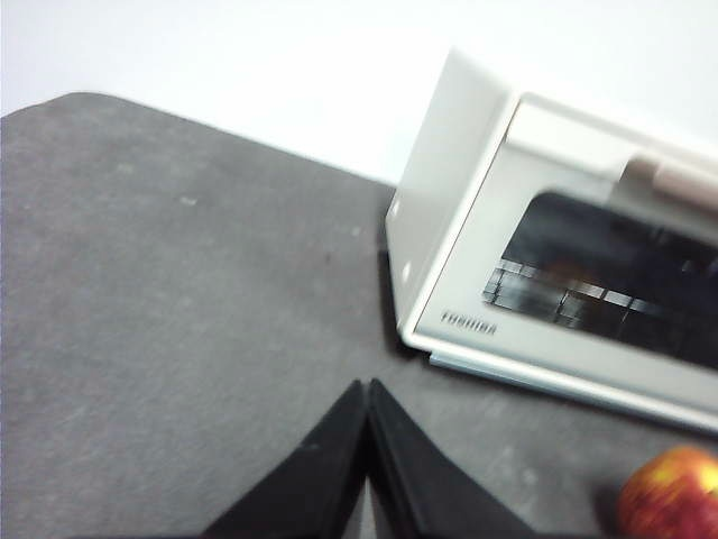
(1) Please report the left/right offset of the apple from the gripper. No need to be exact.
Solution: right by 161 millimeters
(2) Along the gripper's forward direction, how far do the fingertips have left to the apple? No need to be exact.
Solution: 109 millimeters
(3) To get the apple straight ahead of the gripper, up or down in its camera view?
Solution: down
